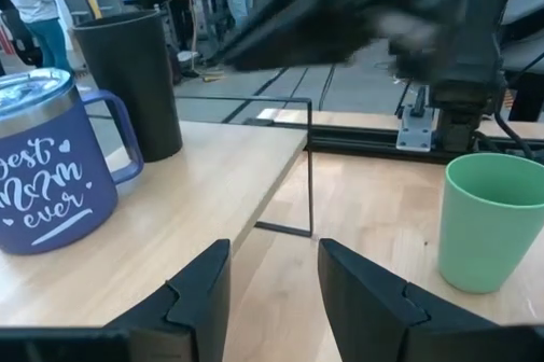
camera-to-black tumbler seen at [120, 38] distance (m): 0.28
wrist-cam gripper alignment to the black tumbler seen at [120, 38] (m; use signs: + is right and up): -0.11, +0.08
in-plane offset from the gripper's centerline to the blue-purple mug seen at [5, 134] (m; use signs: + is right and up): -0.15, +0.02
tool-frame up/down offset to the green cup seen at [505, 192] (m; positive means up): -0.05
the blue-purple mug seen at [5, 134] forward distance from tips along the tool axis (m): 0.11
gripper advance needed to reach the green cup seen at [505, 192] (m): 0.21
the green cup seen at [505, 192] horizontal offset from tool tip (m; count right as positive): +0.24
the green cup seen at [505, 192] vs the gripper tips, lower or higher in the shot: higher
